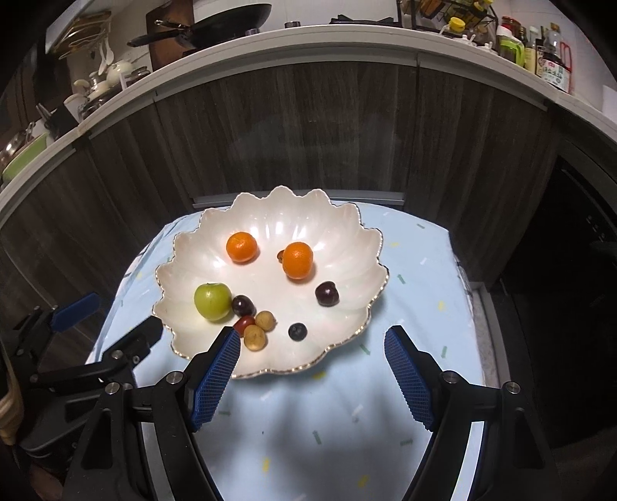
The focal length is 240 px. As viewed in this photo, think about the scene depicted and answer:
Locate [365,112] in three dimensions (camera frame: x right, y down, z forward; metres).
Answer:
(0.106, -0.306, 0.394)

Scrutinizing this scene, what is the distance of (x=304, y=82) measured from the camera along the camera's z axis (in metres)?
0.360

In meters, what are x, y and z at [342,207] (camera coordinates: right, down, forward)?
(0.042, -0.080, 0.320)

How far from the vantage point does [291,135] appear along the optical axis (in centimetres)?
45.3

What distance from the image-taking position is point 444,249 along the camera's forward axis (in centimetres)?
32.0

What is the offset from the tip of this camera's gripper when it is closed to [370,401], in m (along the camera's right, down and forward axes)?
(0.058, 0.101, 0.079)

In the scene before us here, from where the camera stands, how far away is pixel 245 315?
26.7 centimetres

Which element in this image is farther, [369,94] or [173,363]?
[369,94]

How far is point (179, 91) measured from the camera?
36.3cm

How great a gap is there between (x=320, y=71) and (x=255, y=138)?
20.6cm

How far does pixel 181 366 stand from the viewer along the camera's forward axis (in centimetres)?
24.4

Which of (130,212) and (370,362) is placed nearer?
(370,362)

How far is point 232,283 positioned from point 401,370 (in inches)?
10.87

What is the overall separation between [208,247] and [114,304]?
209 millimetres

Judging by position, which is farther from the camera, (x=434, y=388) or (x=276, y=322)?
(x=276, y=322)

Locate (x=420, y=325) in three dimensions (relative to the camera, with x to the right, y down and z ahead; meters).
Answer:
(0.129, 0.070, 0.256)

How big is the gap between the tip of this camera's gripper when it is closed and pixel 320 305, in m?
0.158

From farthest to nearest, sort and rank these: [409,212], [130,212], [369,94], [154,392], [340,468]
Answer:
[130,212], [409,212], [369,94], [340,468], [154,392]

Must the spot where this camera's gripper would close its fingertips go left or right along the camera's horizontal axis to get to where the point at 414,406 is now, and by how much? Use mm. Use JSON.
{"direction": "right", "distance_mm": 39}

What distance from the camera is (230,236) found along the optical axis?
0.350m

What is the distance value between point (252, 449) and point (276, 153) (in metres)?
0.536

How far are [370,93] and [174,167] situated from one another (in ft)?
1.689

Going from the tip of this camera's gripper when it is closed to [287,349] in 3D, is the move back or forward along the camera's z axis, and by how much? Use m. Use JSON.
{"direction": "forward", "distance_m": 0.119}

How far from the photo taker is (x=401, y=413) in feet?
0.633

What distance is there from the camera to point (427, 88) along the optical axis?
0.324 metres

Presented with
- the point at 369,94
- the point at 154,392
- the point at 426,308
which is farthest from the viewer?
the point at 369,94

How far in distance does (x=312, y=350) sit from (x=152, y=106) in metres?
0.633
